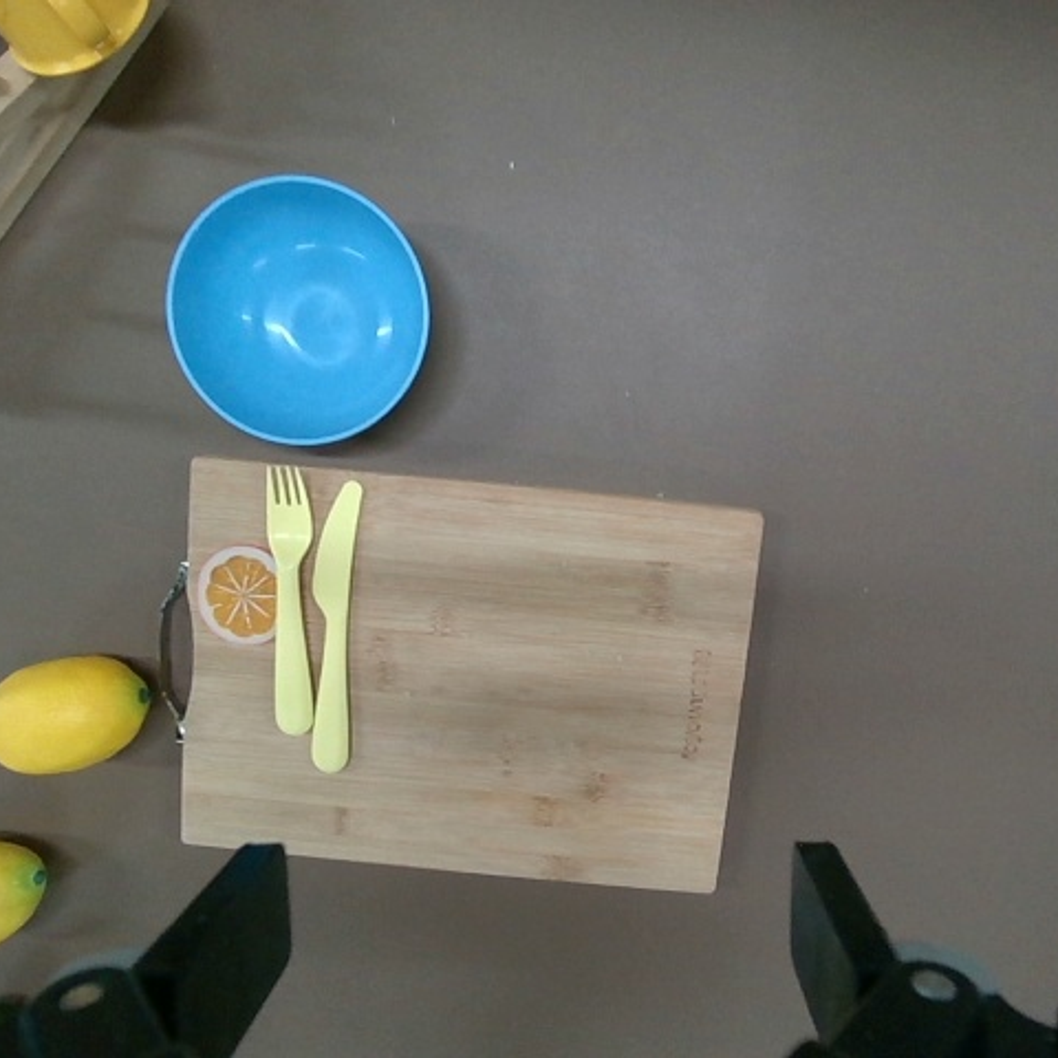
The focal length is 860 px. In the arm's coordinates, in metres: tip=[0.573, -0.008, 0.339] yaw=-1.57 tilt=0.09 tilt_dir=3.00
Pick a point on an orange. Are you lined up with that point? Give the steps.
Orange: at (239, 574)
Spot straight below the gripper: (584, 547)
Gap right in the picture ≈ -0.197 m
Gap up in the picture ≈ -0.010 m
Picture right, in the arm's axes = (cos(yaw), sin(yaw)) = (cos(-1.57), sin(-1.57)) = (0.001, -1.000)
Picture up, in the arm's axes = (-sin(yaw), cos(yaw)) = (1.000, 0.001)
Move = gap right × picture right + gap up × picture up = -0.197 × (0.001, -1.000) + (-0.010) × (1.000, 0.001) = (-0.010, 0.197) m
Target = tip + move = (0.573, -0.008) + (-0.010, 0.197) = (0.563, 0.189) m
Distance to move = √((-0.010)² + 0.197²) = 0.197 m
Lined up (within 0.02 m)? 0.197 ≥ 0.02, so no
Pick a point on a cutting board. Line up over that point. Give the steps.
Cutting board: at (547, 640)
Spot straight below the gripper: (584, 547)
Gap right in the picture ≈ -0.022 m
Gap up in the picture ≈ -0.054 m
Picture right, in the arm's axes = (cos(yaw), sin(yaw)) = (cos(-1.57), sin(-1.57)) = (0.001, -1.000)
Picture up, in the arm's axes = (-sin(yaw), cos(yaw)) = (1.000, 0.001)
Move = gap right × picture right + gap up × picture up = -0.022 × (0.001, -1.000) + (-0.054) × (1.000, 0.001) = (-0.054, 0.022) m
Target = tip + move = (0.573, -0.008) + (-0.054, 0.022) = (0.519, 0.014) m
Distance to move = √((-0.054)² + 0.022²) = 0.058 m
Lined up before moving (within 0.02 m)? 0.058 ≥ 0.02, so no
